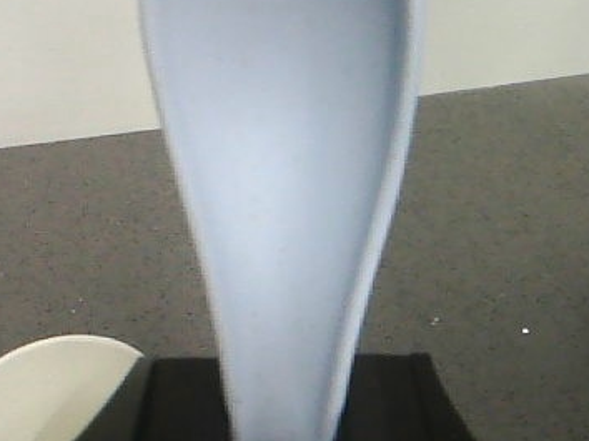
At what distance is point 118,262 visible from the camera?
0.586 metres

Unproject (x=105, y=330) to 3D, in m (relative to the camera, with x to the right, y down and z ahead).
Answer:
(-0.122, 0.072, 0.537)

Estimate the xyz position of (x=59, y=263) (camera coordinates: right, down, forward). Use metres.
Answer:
(-0.167, 0.031, 0.586)

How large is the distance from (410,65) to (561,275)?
1.682ft

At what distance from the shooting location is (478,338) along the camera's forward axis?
53.5 cm

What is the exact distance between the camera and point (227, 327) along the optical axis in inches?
3.93

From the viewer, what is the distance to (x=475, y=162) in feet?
2.240

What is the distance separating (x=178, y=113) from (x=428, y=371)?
45 millimetres

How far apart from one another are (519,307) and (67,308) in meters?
0.302

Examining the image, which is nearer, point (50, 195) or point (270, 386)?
point (270, 386)

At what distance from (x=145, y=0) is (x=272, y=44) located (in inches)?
0.68

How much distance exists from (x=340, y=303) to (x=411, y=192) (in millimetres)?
558

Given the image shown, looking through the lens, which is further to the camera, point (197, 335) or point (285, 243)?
point (197, 335)

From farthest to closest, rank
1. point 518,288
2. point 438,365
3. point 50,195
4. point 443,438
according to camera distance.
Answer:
1. point 50,195
2. point 518,288
3. point 438,365
4. point 443,438

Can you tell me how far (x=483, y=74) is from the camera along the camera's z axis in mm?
767

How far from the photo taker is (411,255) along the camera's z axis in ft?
1.954

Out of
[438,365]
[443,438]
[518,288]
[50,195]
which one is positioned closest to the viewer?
[443,438]

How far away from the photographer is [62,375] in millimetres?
368

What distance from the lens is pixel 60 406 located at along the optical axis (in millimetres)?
375

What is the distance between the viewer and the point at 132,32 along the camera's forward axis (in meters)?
0.656

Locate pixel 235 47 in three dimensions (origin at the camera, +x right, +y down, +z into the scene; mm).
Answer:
(-8, -22, 106)

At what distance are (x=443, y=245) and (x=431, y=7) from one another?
0.740 feet

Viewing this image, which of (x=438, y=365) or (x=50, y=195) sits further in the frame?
(x=50, y=195)
